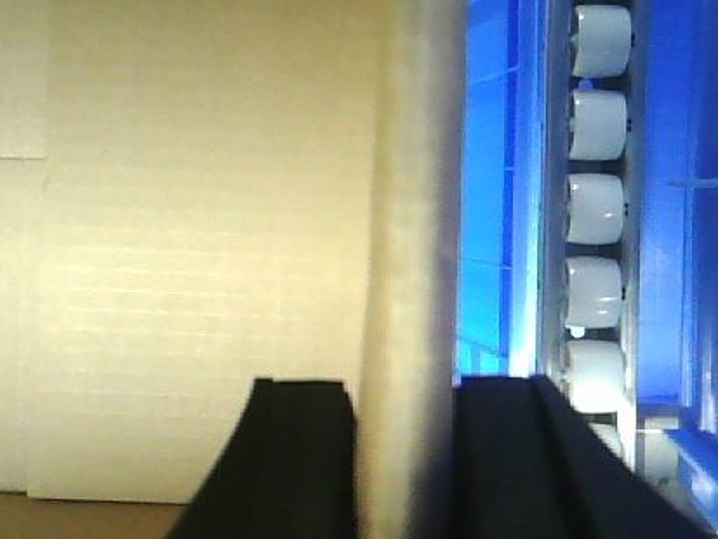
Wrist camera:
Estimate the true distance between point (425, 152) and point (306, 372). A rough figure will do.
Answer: About 25 cm
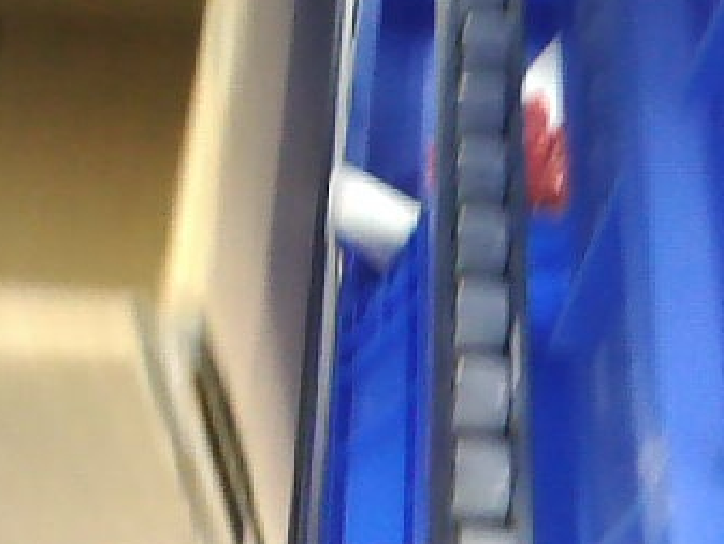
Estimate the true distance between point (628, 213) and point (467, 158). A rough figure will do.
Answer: About 19 cm
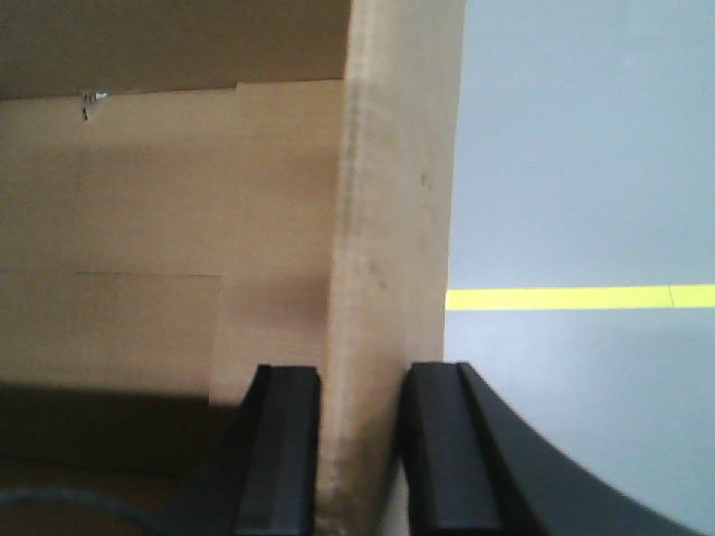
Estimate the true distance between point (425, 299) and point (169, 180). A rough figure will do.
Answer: About 27 cm
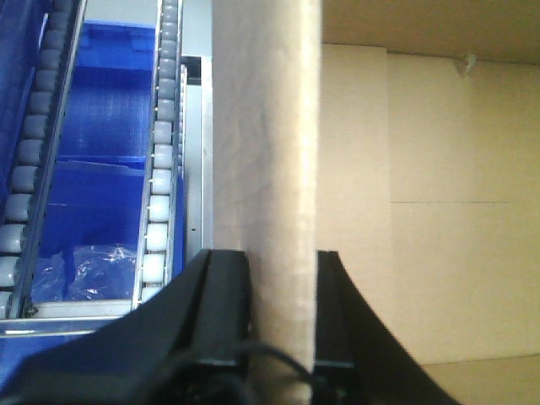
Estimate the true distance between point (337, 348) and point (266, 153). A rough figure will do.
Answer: About 4 cm
